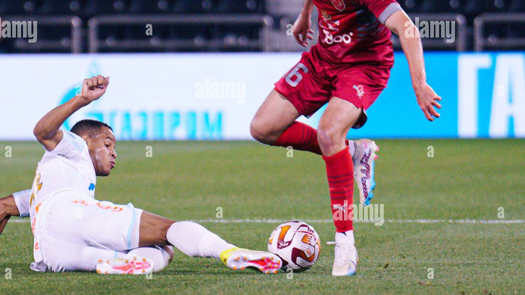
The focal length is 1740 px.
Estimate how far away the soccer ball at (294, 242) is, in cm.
873.4
